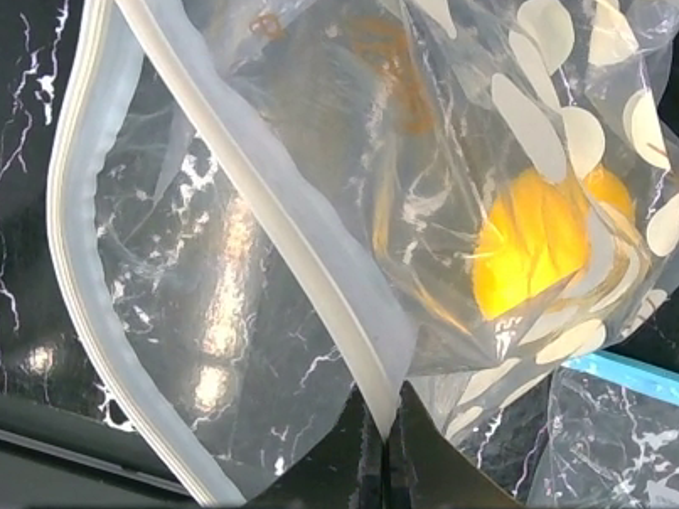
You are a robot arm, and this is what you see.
Operator: What is the distance between the camera and the surface at [609, 53]? Reply in plain English.
Robot: The camera is separated from the surface at [609, 53] by 0.302 meters.
Operator: What's the camera depth reading for the surface at [499, 447]? Reply in plain English.
Robot: From the viewpoint of this photo, the surface at [499, 447] is 0.366 meters away.
Operator: Let me check the distance from the surface at [295, 408] to the surface at [307, 420]. Reply in plain English.
Robot: distance from the surface at [295, 408] to the surface at [307, 420] is roughly 0.010 meters
